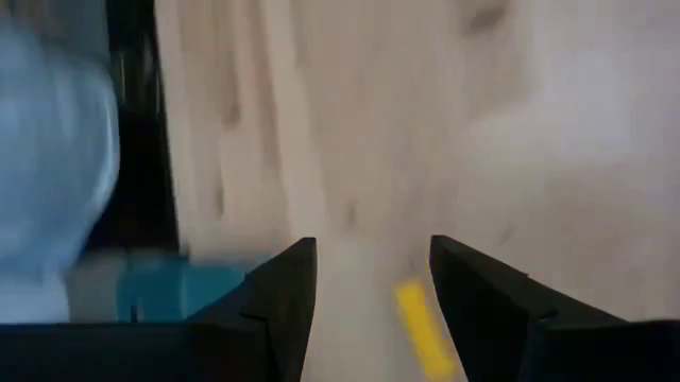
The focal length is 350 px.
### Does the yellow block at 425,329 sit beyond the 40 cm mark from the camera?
No

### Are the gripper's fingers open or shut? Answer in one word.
Open

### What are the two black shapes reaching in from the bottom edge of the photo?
They are the fingers of the gripper.

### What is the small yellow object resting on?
A light wooden surface

